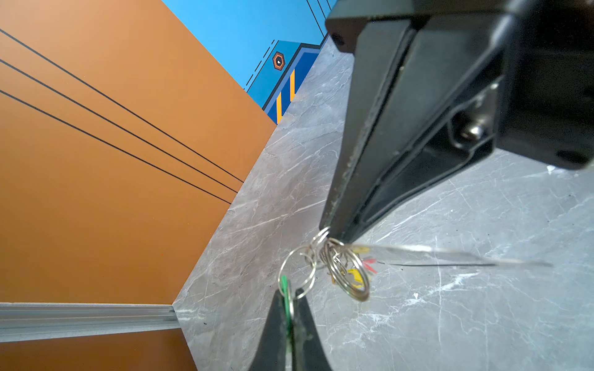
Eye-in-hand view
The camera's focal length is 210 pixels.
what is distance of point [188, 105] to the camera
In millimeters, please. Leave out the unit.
487
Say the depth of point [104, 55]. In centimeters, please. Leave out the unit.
37.2
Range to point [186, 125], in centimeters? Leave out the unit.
49.7
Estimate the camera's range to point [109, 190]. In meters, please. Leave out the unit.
0.435
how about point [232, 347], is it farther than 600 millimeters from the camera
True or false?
False.
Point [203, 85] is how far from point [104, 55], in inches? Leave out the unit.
7.0
